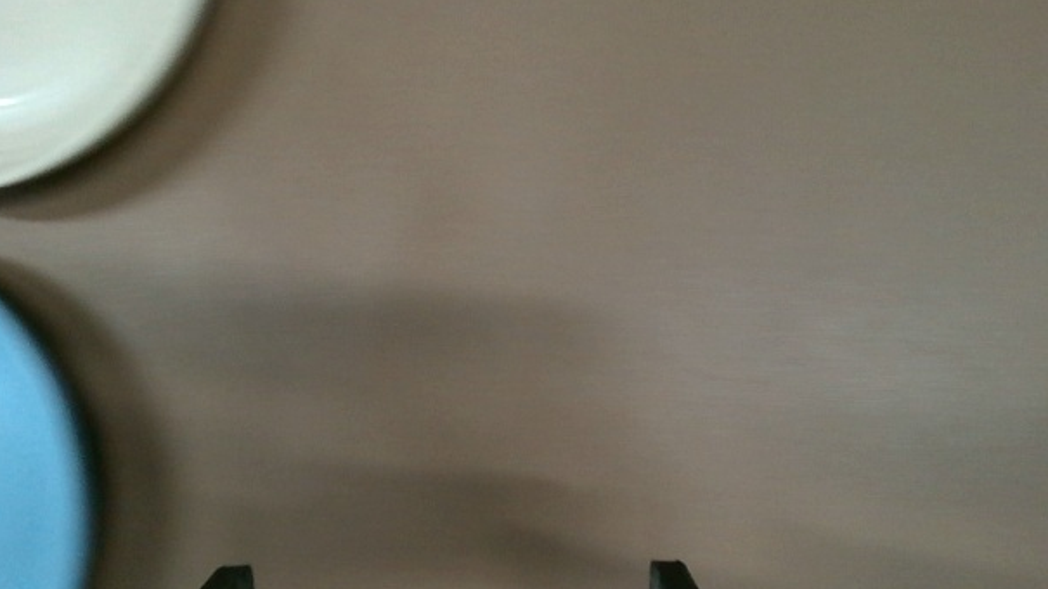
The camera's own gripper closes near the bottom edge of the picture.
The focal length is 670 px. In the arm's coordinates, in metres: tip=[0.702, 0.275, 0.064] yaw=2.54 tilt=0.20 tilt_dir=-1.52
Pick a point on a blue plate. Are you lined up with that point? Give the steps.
Blue plate: pixel (14, 473)
Where the gripper would land: (489, 510)
Gap right in the picture ≈ -0.169 m
Gap up in the picture ≈ 0.013 m
Picture right, in the arm's axes = (cos(yaw), sin(yaw)) = (cos(2.54), sin(2.54)) = (-0.824, 0.566)
Picture up, in the arm's axes = (-sin(yaw), cos(yaw)) = (-0.566, -0.824)
Move = gap right × picture right + gap up × picture up = -0.169 × (-0.824, 0.566) + 0.013 × (-0.566, -0.824) = (0.132, -0.106) m
Goal = tip + move = (0.702, 0.275) + (0.132, -0.106) = (0.834, 0.169) m
Distance to move = √(0.132² + (-0.106)²) = 0.169 m
Lined up (within 0.02 m)? 0.169 ≥ 0.02, so no
